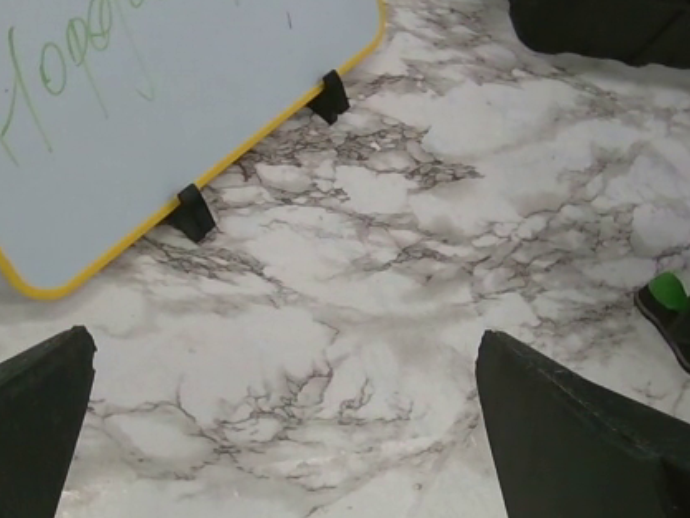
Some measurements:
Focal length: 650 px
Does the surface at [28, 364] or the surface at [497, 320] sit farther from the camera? The surface at [497, 320].
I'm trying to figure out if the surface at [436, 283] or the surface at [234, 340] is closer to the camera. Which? The surface at [234, 340].
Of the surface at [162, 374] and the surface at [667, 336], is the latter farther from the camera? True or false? True.
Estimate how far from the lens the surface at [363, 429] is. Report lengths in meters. 0.389 m.
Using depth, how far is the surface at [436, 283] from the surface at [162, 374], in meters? 0.198 m.
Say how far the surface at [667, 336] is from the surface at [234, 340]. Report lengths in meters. 0.334 m.
